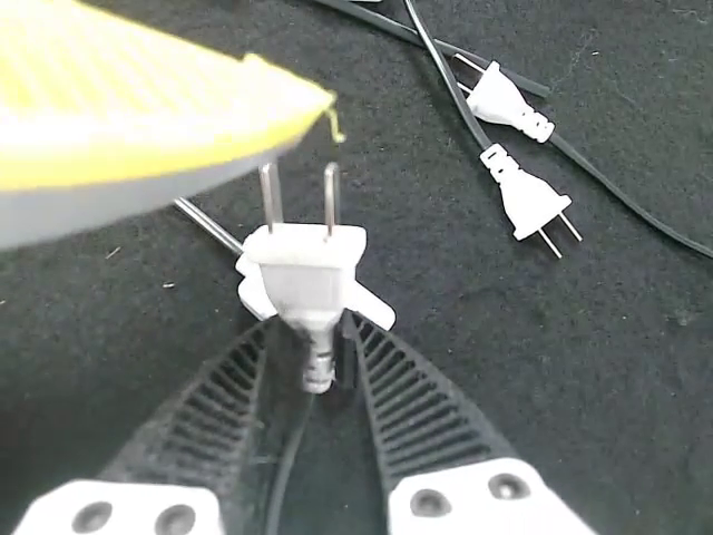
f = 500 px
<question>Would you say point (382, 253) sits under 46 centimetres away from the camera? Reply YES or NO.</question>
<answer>YES</answer>
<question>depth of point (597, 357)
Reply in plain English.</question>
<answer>Roughly 20.0 centimetres from the viewpoint.</answer>
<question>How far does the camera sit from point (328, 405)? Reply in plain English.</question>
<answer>The camera is 17.8 centimetres from point (328, 405).</answer>
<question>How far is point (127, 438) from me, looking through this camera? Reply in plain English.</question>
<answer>Roughly 16.5 centimetres from the viewpoint.</answer>
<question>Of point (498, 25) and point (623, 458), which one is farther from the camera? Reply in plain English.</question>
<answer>Point (498, 25), it's more distant.</answer>
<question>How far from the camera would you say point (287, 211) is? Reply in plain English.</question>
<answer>That's 19.3 centimetres.</answer>
